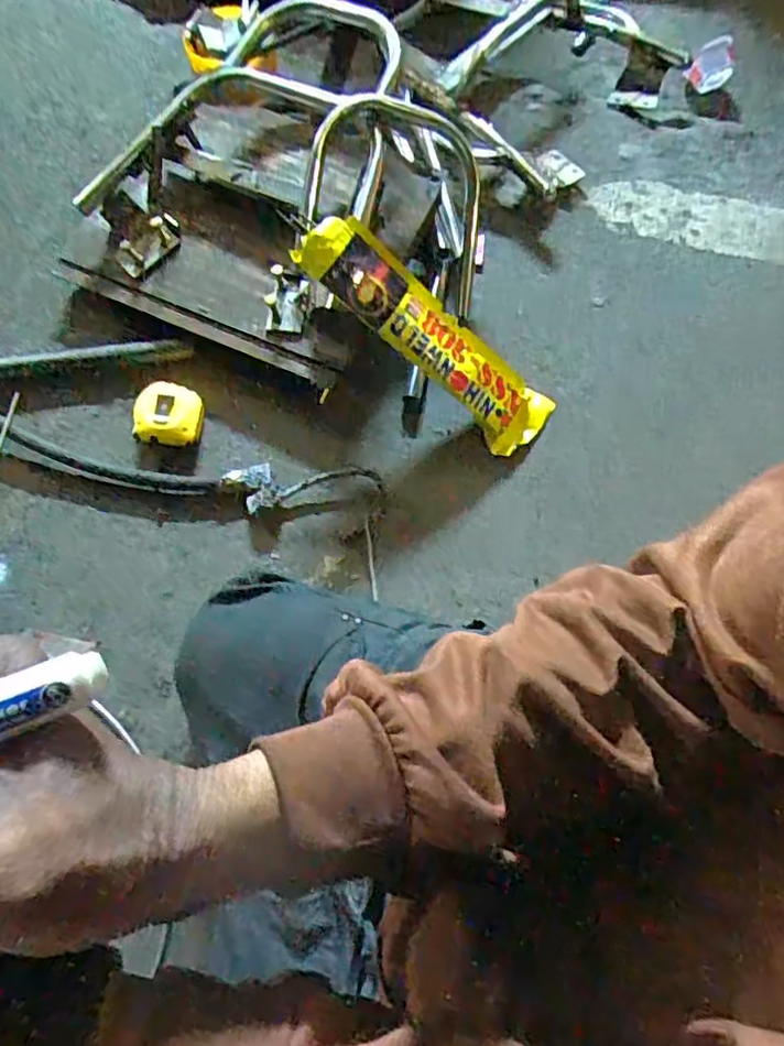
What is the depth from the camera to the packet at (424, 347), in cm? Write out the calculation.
Opposite edges: (310, 228), (534, 440)
Real size across the view ≈ 32.8 cm
Apparent size = √((534 − 310)² + (440 − 228)²) = 308 px
Focal length ≈ 680 px
Distance = focal length × real size ÷ apparent size = 680 × 32.8 ÷ 308 = 72.4 cm
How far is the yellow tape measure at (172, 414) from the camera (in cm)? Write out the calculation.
Opposite edges: (132, 414), (204, 414)
Real size across the view ≈ 8.2 cm
Apparent size = 204 − 132 = 72 px
Distance = focal length × real size ÷ apparent size = 680 × 8.2 ÷ 72 = 77.4 cm
